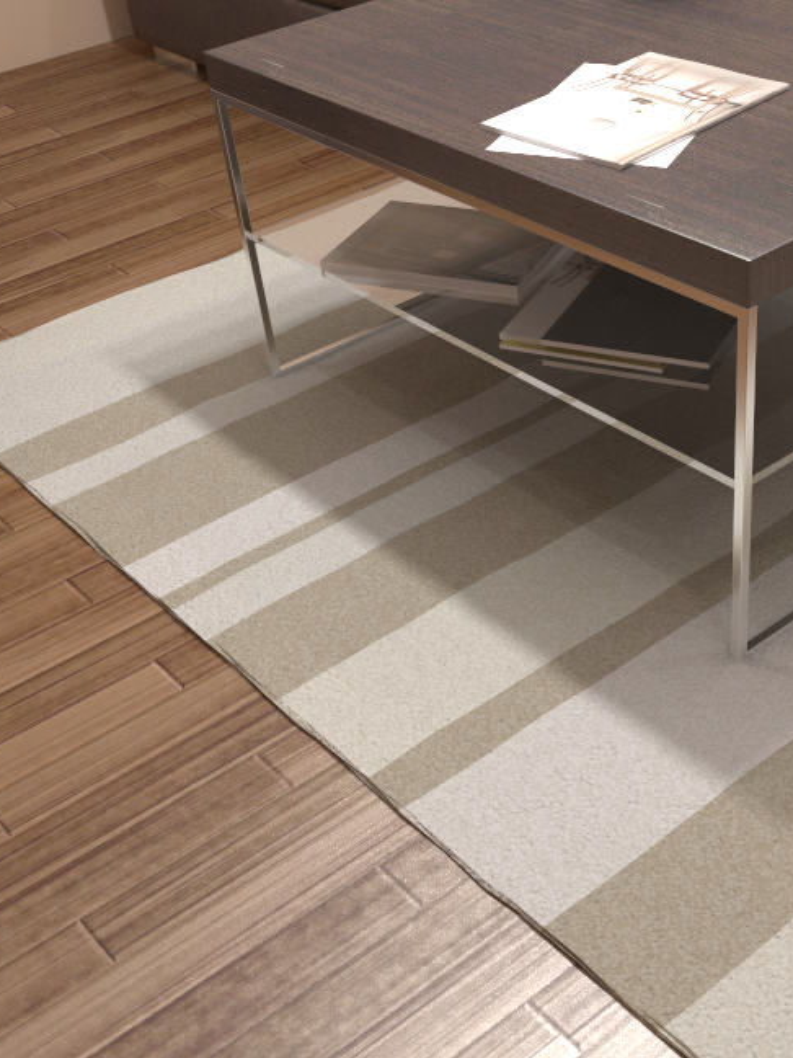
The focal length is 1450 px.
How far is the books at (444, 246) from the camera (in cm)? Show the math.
Opposite edges: (346, 237), (558, 265)
Actual size: about 33.3 cm
Size in the image = sqrt((558 - 346)^2 + (265 - 237)^2) = 214 px
Distance = focal length * actual size / size in the image = 1450 * 33.3 / 214 = 225.6 cm
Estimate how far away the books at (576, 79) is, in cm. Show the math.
Opposite edges: (500, 135), (680, 152)
Actual size: about 23.5 cm
Size in the image = sqrt((680 - 500)^2 + (152 - 135)^2) = 181 px
Distance = focal length * actual size / size in the image = 1450 * 23.5 / 181 = 188.3 cm
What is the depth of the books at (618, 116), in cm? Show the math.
Opposite edges: (494, 116), (758, 102)
Actual size: about 34.3 cm
Size in the image = sqrt((758 - 494)^2 + (116 - 102)^2) = 264 px
Distance = focal length * actual size / size in the image = 1450 * 34.3 / 264 = 188.4 cm
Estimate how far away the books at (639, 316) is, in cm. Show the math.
Opposite edges: (573, 302), (717, 359)
Actual size: about 22.0 cm
Size in the image = sqrt((717 - 573)^2 + (359 - 302)^2) = 155 px
Distance = focal length * actual size / size in the image = 1450 * 22.0 / 155 = 205.8 cm
